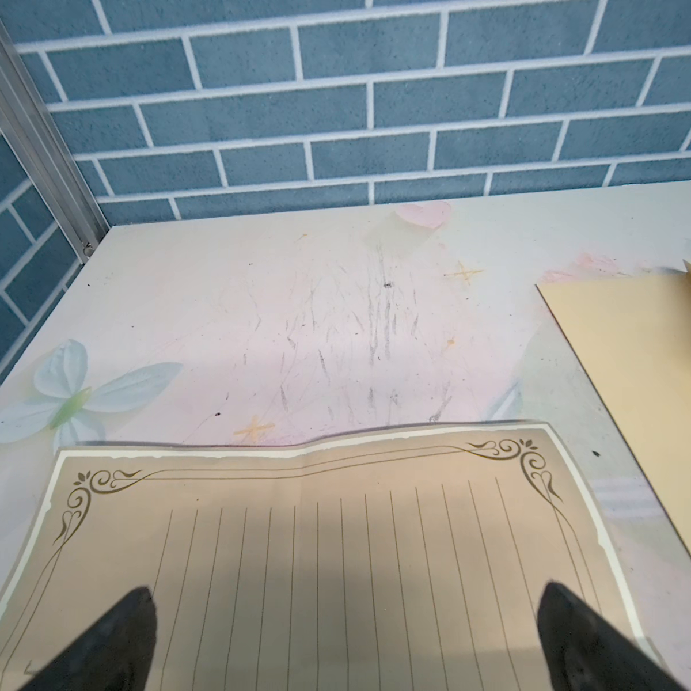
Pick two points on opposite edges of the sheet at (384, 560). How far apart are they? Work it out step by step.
True size ≈ 28.2 cm
Edge pixels: (13, 571), (614, 554)
Apparent size = sqrt((614 - 13)^2 + (571 - 554)^2) = 601 px
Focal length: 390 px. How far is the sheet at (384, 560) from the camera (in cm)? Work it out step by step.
Distance = focal length * true size / apparent size = 390 * 28.2 / 601 = 18.3 cm
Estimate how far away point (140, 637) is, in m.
0.09
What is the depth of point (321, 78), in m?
0.35
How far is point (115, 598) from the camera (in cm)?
17.6
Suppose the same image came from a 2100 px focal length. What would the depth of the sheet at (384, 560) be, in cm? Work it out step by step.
Distance = focal length * true size / apparent size = 2100 * 28.2 / 601 = 98.5 cm
